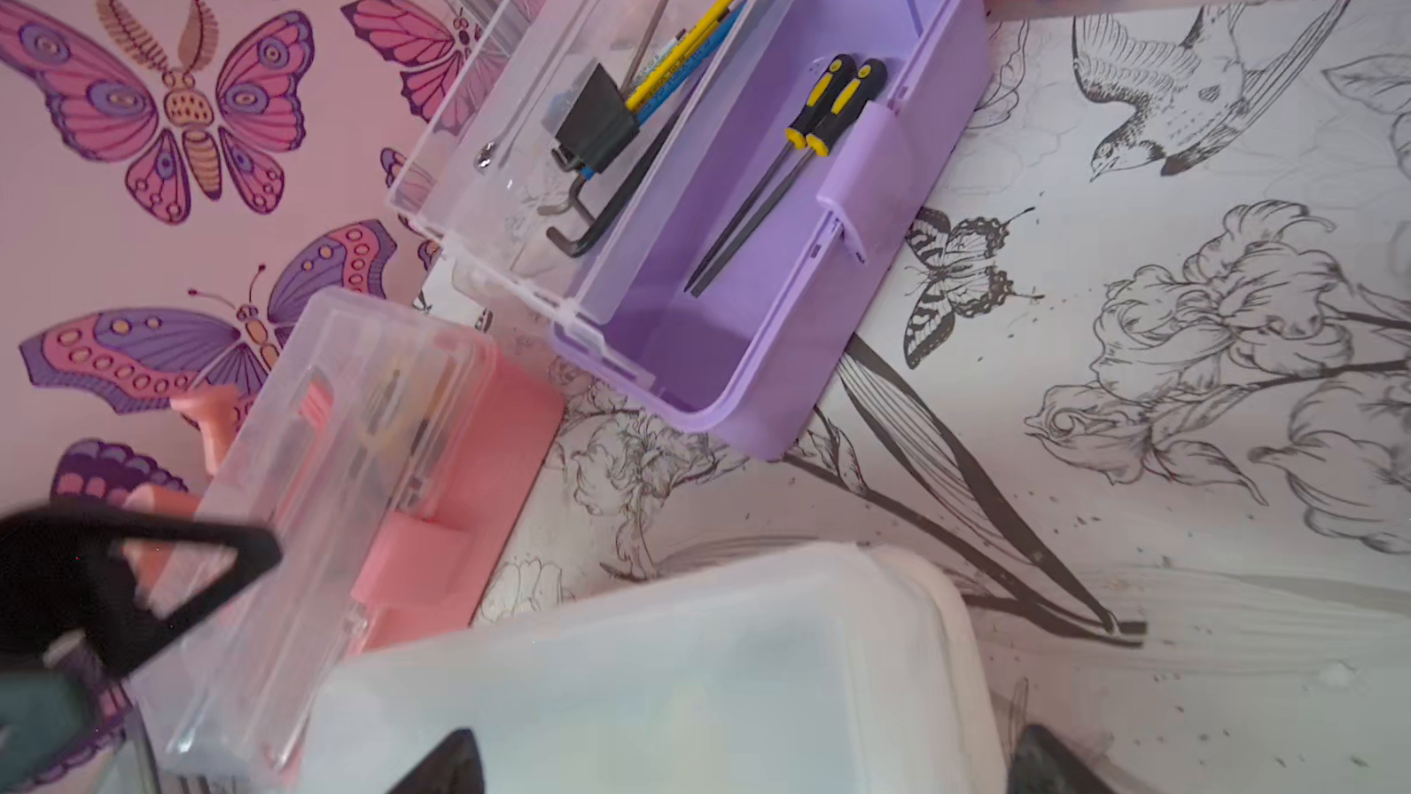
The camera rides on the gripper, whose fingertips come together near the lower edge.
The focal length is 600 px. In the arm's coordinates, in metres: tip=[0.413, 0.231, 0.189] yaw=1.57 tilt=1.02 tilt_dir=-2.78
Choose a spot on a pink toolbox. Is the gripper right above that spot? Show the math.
Pink toolbox: pixel (478, 444)
Where the gripper would land: (975, 754)
Offset right in the picture ≈ -0.264 m
Offset up in the picture ≈ 0.159 m
Picture right, in the arm's axes = (cos(yaw), sin(yaw)) = (cos(1.57), sin(1.57)) = (0.001, 1.000)
Picture up, in the arm's axes = (-sin(yaw), cos(yaw)) = (-1.000, 0.001)
Move = offset right × picture right + offset up × picture up = -0.264 × (0.001, 1.000) + 0.159 × (-1.000, 0.001) = (-0.159, -0.264) m
Goal = tip + move = (0.413, 0.231) + (-0.159, -0.264) = (0.254, -0.033) m
Distance to move = √((-0.159)² + (-0.264)²) = 0.308 m
Lined up (within 0.02 m)? 0.308 ≥ 0.02, so no
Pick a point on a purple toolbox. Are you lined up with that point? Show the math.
Purple toolbox: pixel (736, 317)
Where the gripper would land: (975, 754)
Offset right in the picture ≈ -0.111 m
Offset up in the picture ≈ 0.232 m
Picture right, in the arm's axes = (cos(yaw), sin(yaw)) = (cos(1.57), sin(1.57)) = (0.001, 1.000)
Picture up, in the arm's axes = (-sin(yaw), cos(yaw)) = (-1.000, 0.001)
Move = offset right × picture right + offset up × picture up = -0.111 × (0.001, 1.000) + 0.232 × (-1.000, 0.001) = (-0.232, -0.111) m
Goal = tip + move = (0.413, 0.231) + (-0.232, -0.111) = (0.181, 0.120) m
Distance to move = √((-0.232)² + (-0.111)²) = 0.257 m
Lined up (within 0.02 m)? 0.257 ≥ 0.02, so no
